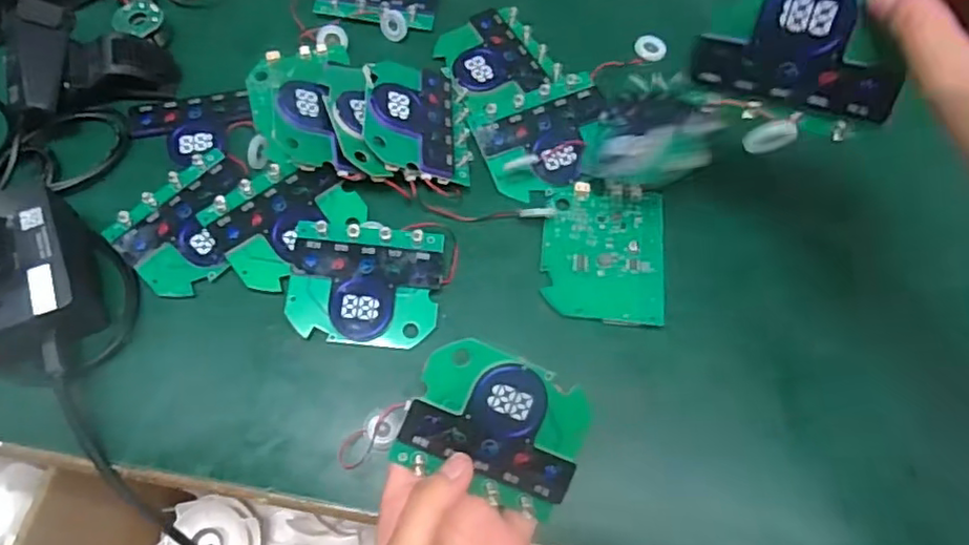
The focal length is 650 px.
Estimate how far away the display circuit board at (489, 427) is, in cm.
30.1
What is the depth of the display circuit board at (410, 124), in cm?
39.0
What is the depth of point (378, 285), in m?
0.35
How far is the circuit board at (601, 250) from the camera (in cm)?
36.9
